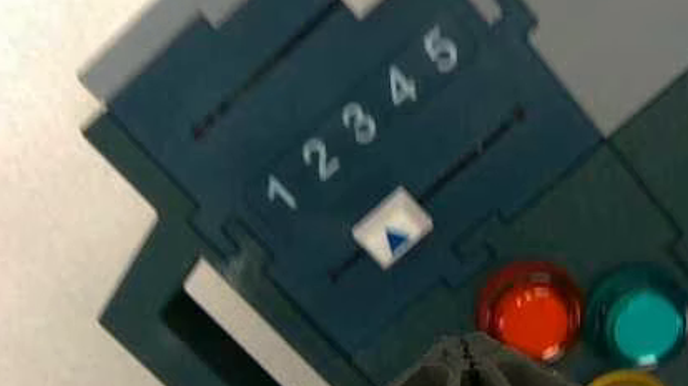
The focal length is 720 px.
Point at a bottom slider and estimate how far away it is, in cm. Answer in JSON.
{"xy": [394, 228], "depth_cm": 20.4}
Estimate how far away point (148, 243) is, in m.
0.20
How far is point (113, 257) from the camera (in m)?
0.29
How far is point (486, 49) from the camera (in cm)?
19.7
